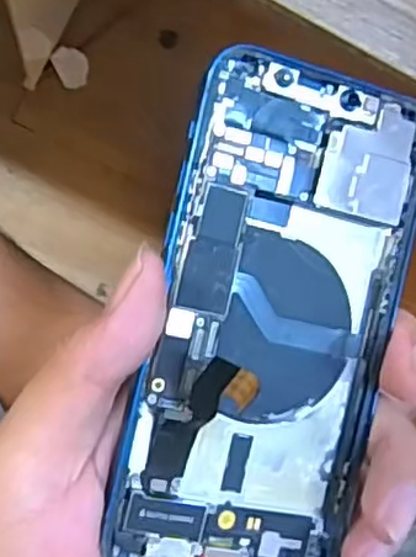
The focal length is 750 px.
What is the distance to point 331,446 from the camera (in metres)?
0.23

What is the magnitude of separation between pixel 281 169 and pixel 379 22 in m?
0.09

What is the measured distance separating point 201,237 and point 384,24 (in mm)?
120

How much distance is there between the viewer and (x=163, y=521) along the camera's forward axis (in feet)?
0.68

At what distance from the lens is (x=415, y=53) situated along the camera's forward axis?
27.1 cm

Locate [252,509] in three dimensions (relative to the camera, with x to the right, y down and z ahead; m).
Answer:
(0.013, 0.066, 0.219)

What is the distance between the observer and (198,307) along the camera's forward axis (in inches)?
8.07

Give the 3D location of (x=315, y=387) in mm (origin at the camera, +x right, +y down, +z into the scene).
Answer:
(31, 32, 224)

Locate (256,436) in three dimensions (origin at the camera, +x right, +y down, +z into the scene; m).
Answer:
(0.014, 0.045, 0.218)

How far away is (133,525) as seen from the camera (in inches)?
8.04

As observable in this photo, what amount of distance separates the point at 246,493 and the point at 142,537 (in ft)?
0.11

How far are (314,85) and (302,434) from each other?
0.10m

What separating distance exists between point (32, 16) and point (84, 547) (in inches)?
34.39

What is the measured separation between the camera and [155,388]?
0.20 m

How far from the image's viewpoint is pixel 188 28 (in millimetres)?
998

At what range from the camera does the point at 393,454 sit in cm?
21.3

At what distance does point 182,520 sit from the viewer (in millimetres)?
208
